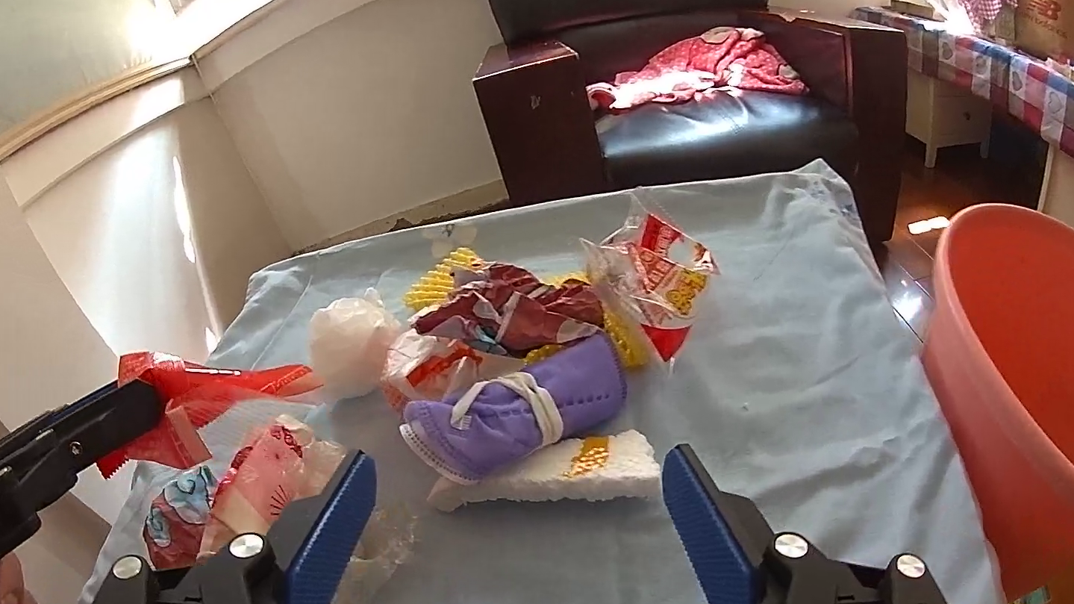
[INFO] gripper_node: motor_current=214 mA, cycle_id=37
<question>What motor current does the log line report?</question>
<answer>214 mA</answer>
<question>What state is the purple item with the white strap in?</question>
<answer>It is rolled up, with the white strap wrapped around it.</answer>
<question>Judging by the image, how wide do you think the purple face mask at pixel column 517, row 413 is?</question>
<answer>0.035 metres.</answer>
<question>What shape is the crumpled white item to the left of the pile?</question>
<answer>Roughly a round ball</answer>
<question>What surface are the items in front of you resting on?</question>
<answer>They are on a table covered with a light blue cloth.</answer>
